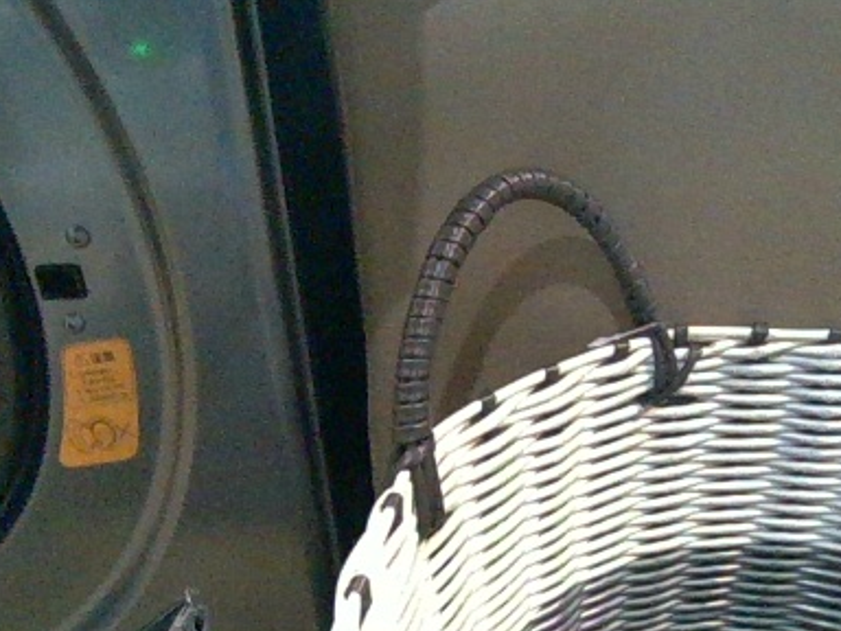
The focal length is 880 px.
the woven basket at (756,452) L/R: Right
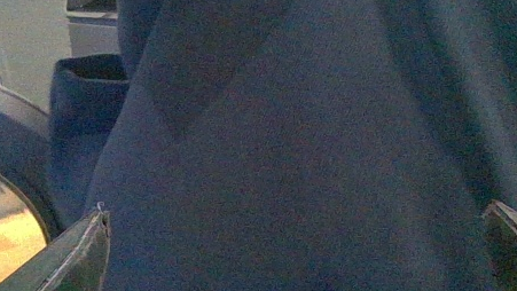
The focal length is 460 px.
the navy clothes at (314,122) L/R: Right
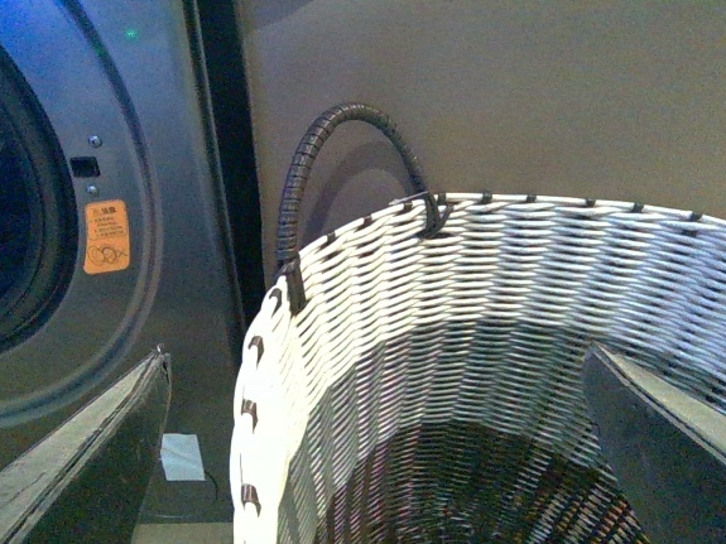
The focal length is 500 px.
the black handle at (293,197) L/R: Left
